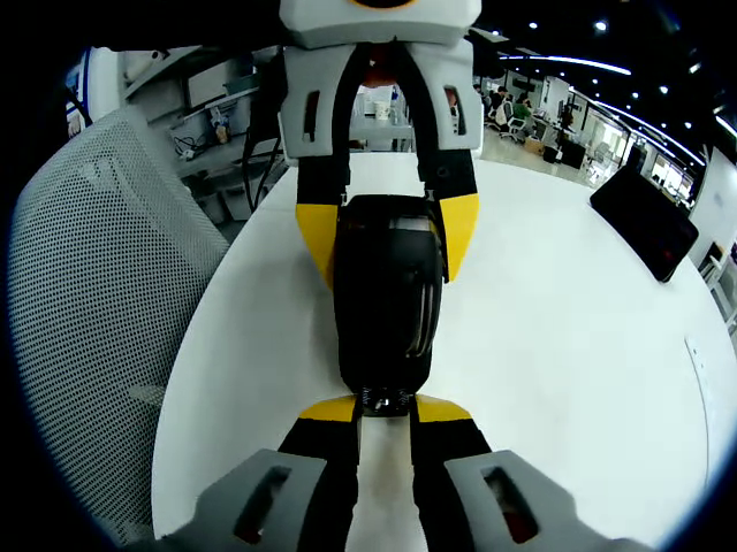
* **Euclidean the spot at [223, 407]–the spot at [285, 196] (cm):** 25.7
* **the spot at [285, 196] z distance from camera (cm):** 28.5
* **the spot at [544, 436] to the spot at [410, 258] straight line (cm):** 13.4
* **range the spot at [539, 199] to the spot at [492, 474] (cm):** 38.5
* **camera proximity the spot at [539, 199] vs the spot at [410, 258]:** spot at [410, 258]
